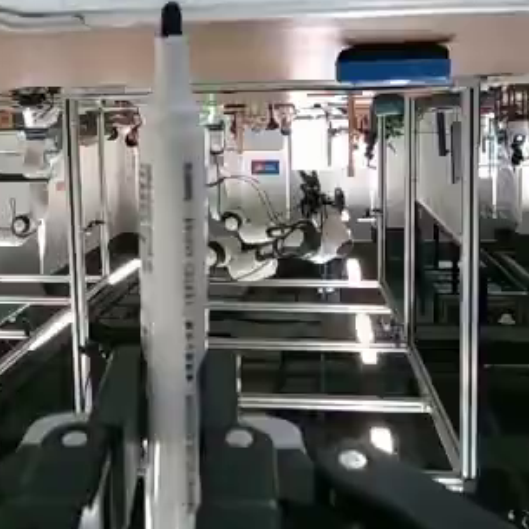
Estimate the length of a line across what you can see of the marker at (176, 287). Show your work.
Real span: about 1.4 cm
Opposite edges: (141, 287), (205, 287)
Apparent span = 205 - 141 = 64 px
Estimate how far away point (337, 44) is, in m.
0.63
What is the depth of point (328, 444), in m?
0.11
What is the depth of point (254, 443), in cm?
10.7
